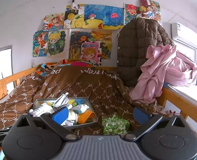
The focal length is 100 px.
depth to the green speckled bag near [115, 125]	0.414 m.
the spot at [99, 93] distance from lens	0.741 m.
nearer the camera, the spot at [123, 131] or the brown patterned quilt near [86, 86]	The spot at [123, 131].
